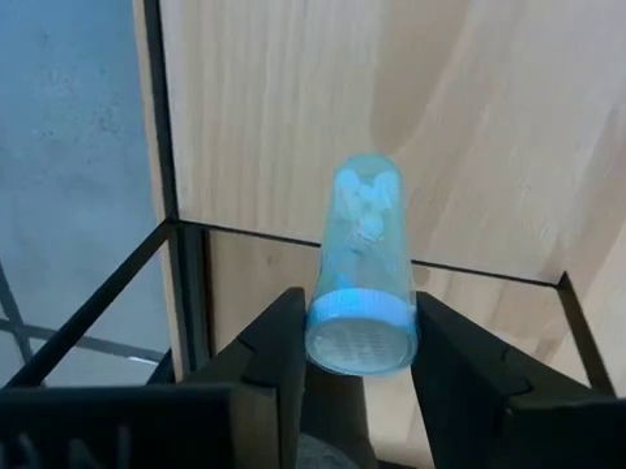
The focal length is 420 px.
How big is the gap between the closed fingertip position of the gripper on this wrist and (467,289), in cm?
17.3

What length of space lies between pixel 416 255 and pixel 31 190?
1.48 m

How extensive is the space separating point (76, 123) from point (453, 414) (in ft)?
4.43

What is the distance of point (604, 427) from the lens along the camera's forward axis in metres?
0.04

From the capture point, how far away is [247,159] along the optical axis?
19.5 centimetres

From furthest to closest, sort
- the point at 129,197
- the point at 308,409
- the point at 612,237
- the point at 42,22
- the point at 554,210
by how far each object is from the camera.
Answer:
the point at 129,197, the point at 42,22, the point at 612,237, the point at 554,210, the point at 308,409

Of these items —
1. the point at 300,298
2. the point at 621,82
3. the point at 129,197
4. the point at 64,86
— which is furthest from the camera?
the point at 129,197

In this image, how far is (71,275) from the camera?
4.863 feet

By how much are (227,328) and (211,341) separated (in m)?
0.02

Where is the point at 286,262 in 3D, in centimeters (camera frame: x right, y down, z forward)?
(-1.7, 1.8, 27.5)

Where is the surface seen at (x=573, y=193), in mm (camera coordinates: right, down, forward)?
(110, -17, 174)

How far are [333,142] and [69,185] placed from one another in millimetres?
1343

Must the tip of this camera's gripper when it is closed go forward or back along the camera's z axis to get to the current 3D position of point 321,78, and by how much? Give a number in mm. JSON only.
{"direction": "forward", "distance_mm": 62}

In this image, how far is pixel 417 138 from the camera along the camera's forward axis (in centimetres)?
17.6

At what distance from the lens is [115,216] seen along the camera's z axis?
4.300 ft

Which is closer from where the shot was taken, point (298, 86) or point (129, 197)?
point (298, 86)

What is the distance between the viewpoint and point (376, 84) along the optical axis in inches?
6.61

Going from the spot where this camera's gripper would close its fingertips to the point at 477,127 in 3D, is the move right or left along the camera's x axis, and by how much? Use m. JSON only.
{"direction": "right", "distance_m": 0.053}

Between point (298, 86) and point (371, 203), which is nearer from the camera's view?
point (371, 203)

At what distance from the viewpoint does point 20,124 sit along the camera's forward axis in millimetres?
1230

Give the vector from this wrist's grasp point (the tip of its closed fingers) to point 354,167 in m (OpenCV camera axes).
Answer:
(-0.002, -0.040, 0.014)

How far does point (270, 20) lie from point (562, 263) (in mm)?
165

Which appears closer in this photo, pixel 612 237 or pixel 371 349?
pixel 371 349

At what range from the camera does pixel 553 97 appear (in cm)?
15.8

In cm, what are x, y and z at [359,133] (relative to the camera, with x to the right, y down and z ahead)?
(2.0, -4.3, 17.9)

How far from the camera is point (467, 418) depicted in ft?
0.22

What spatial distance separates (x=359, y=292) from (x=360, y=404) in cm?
19.4
